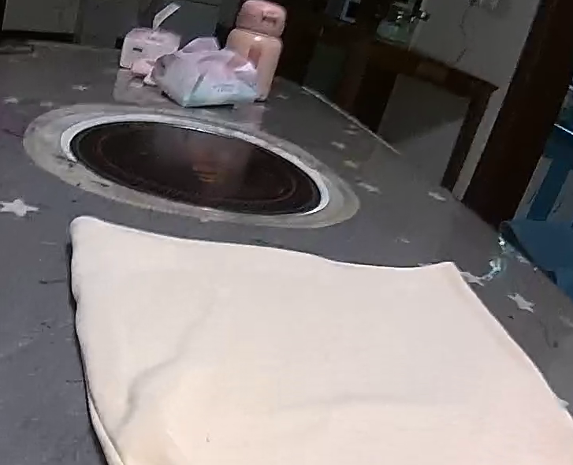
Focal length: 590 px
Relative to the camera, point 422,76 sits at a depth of 2421 millimetres.
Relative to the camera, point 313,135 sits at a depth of 777 millimetres.
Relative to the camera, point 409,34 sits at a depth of 2862 millimetres.
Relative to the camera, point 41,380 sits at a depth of 226 millimetres.
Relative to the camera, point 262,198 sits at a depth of 508 millimetres.
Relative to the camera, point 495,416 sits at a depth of 301 millimetres.
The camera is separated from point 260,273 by 358 millimetres.
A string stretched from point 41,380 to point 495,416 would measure 238 millimetres.
